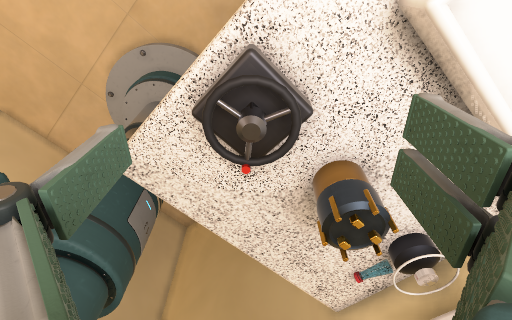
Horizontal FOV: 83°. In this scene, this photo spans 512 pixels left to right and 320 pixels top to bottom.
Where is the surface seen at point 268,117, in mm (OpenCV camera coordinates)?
(15, -51, 347)

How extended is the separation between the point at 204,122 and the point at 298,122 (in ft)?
0.370

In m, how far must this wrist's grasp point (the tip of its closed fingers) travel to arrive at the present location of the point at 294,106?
0.174

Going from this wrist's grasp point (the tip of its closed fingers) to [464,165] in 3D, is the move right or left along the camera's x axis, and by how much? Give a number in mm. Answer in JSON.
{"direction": "right", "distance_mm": 83}

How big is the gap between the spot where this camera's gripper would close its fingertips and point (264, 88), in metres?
0.203

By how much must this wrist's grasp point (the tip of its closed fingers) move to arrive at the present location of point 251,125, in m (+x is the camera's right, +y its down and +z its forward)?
(-0.010, -0.030, 0.159)

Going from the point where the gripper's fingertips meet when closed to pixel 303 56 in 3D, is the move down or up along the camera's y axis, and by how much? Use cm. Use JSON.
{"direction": "up", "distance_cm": 12.5}

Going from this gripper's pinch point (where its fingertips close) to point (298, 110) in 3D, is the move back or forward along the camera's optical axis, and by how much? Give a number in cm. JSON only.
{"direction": "forward", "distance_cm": 16.5}

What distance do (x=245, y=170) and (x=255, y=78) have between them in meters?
0.120

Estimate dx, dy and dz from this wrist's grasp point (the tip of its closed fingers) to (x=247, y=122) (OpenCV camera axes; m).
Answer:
(-0.014, -0.033, 0.158)

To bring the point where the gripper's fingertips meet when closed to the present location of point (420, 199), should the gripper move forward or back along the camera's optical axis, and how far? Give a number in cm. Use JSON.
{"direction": "back", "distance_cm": 2.1}

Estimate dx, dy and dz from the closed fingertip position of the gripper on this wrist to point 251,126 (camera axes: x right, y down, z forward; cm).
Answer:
(-1.0, -2.9, 16.0)

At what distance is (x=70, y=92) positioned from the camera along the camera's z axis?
4.445ft

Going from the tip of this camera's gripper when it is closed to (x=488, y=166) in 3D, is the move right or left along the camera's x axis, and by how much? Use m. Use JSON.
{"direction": "right", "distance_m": 0.083}

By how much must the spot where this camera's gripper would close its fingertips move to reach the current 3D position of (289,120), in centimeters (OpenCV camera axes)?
(4.0, -4.3, 20.9)

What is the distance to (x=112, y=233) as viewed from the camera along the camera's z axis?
0.592 m

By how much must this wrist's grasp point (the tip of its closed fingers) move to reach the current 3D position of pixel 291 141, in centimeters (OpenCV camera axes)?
(4.0, -1.3, 18.6)

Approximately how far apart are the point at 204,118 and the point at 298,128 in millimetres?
114

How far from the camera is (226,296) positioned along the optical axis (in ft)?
3.499

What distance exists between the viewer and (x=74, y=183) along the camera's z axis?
128 millimetres
